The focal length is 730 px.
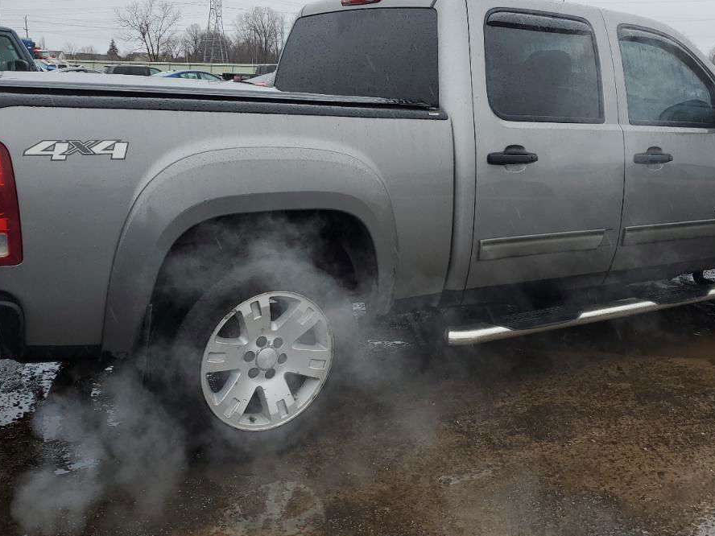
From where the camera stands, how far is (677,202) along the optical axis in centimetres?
394

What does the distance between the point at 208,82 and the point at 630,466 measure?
2580 mm

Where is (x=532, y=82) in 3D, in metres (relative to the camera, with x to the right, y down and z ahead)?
(0.85, -0.90, 3.46)

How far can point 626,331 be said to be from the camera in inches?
185

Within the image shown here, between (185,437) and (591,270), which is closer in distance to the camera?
(185,437)

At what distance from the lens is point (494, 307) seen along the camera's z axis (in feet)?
12.9

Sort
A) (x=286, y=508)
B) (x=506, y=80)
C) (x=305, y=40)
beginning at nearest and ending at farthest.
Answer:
(x=286, y=508)
(x=506, y=80)
(x=305, y=40)

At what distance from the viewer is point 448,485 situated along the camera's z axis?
2.90m

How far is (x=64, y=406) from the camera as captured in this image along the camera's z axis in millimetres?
3489

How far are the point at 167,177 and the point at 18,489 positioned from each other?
132cm

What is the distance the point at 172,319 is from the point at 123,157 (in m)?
0.70

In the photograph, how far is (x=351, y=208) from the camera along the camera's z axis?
2881mm

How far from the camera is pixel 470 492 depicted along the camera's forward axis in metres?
2.85

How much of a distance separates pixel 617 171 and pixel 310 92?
1713 millimetres

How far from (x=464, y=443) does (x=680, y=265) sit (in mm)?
1920

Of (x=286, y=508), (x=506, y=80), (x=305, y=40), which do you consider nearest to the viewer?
(x=286, y=508)

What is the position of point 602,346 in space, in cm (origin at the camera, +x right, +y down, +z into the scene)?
(150, 48, 444)

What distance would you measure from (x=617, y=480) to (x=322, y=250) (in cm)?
153

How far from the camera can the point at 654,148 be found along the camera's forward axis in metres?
3.80

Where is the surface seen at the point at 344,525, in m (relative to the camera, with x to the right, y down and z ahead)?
(-0.05, 0.91, 2.65)

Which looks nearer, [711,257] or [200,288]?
[200,288]

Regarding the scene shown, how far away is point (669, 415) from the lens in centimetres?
354

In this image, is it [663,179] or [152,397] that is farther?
[663,179]
